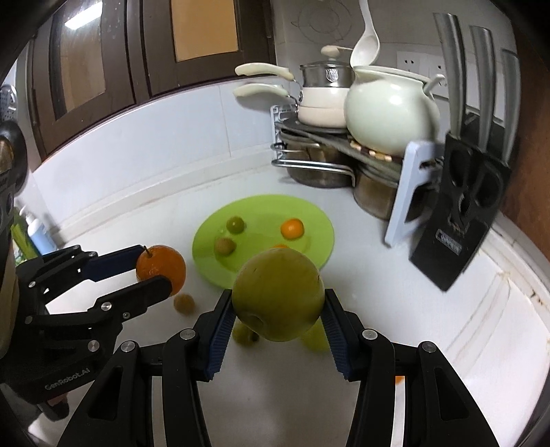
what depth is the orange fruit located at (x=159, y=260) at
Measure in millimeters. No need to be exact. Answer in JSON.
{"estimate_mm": 130}
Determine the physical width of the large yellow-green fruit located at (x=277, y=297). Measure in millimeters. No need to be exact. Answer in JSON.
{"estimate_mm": 47}
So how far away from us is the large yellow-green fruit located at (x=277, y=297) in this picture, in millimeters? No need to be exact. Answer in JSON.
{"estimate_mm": 94}
